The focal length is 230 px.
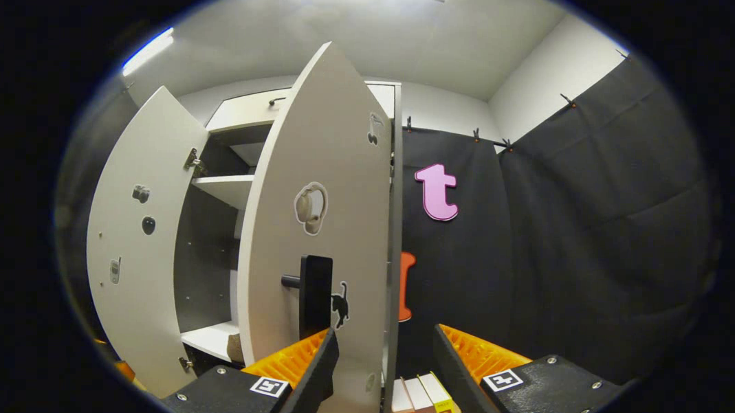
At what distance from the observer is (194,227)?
0.439 meters

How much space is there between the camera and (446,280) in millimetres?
745

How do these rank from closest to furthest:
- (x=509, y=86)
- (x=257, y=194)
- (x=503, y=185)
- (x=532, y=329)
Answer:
(x=257, y=194) → (x=532, y=329) → (x=503, y=185) → (x=509, y=86)

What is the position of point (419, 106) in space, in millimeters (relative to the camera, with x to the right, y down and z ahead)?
(415, -960, 1636)

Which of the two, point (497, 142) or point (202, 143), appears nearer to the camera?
point (202, 143)

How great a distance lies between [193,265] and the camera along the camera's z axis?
424mm

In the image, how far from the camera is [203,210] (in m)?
0.481

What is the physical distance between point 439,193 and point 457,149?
0.307m

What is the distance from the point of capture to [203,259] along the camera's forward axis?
1.555 feet

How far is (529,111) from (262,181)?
5.864ft

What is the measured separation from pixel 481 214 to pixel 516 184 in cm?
26.0

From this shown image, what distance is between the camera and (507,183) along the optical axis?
35.47 inches

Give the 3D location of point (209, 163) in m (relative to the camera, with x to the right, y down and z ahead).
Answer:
(-0.434, -0.144, 0.478)

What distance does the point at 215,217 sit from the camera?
1.783ft

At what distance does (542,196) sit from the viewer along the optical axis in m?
0.693

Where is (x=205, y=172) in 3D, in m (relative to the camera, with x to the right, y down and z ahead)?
(-0.436, -0.114, 0.466)

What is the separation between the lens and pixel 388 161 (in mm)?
388

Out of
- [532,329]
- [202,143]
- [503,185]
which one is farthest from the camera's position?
[503,185]

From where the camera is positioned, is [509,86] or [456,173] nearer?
[456,173]

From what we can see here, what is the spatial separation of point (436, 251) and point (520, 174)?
584 mm

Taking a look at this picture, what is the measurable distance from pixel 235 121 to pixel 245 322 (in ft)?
1.787

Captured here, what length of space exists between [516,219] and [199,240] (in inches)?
45.91

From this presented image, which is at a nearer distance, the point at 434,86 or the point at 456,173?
the point at 456,173
